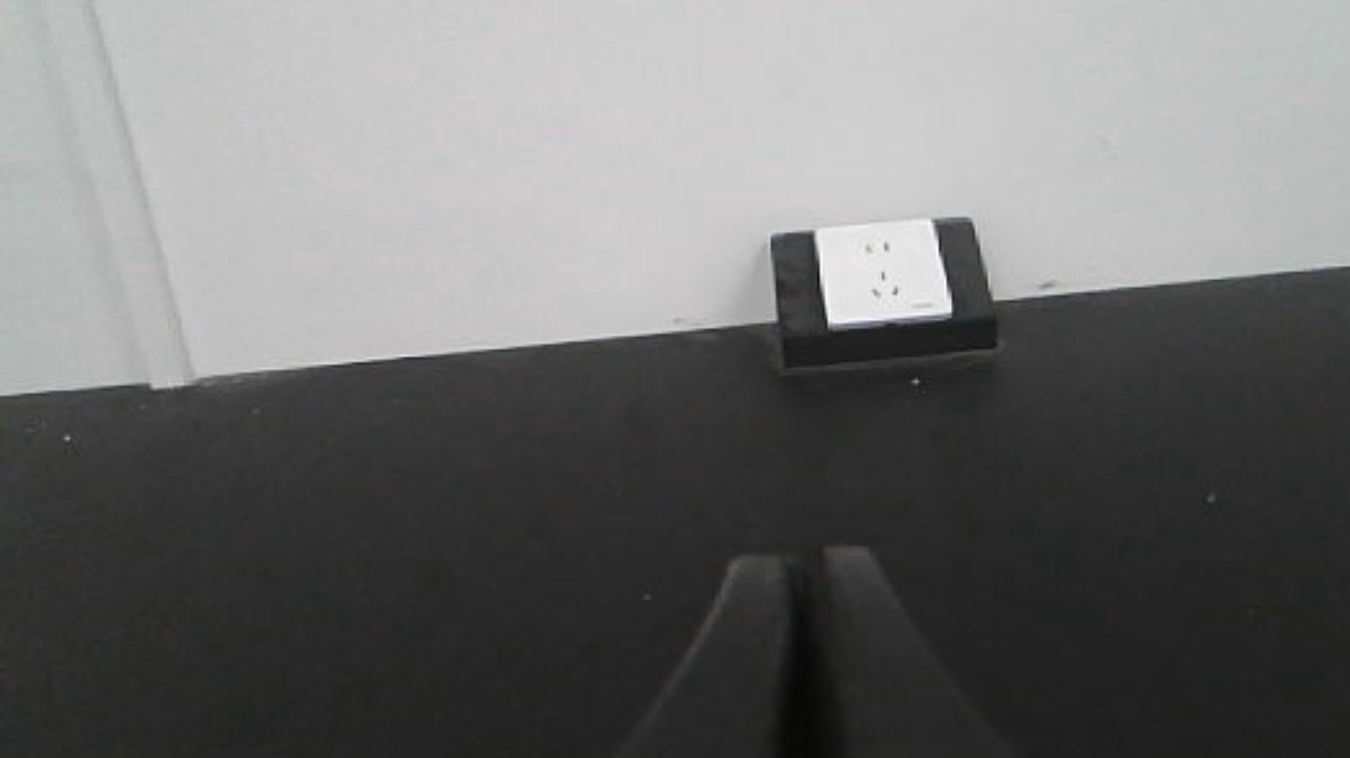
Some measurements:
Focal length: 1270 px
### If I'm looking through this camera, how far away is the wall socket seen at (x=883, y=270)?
From the viewpoint of this photo, the wall socket seen at (x=883, y=270) is 34.4in away.

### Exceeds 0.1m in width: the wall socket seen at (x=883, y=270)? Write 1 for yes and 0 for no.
0

